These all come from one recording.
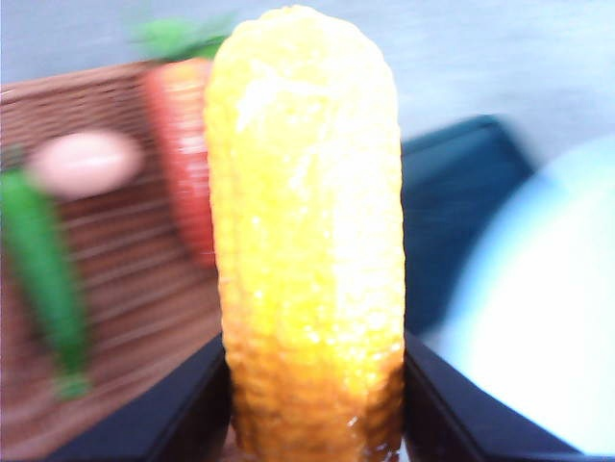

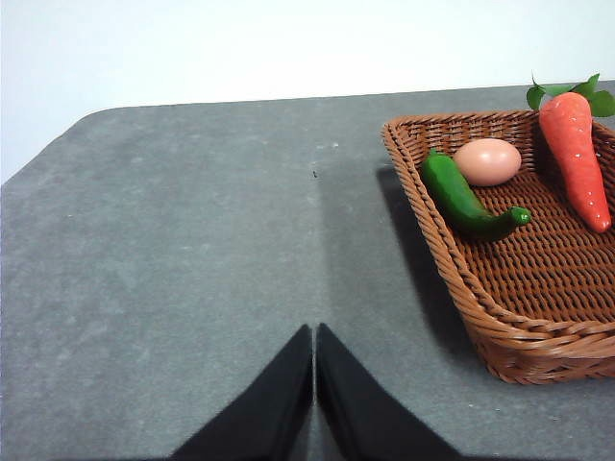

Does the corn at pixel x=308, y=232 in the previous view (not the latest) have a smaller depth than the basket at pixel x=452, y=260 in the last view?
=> Yes
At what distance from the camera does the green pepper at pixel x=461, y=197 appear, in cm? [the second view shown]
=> About 34.6 centimeters
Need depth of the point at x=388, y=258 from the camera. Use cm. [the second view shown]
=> About 35.3 centimeters
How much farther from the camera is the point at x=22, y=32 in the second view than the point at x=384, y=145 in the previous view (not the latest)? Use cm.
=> 56.5 centimeters
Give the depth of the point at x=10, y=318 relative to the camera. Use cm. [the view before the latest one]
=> About 26.0 centimeters
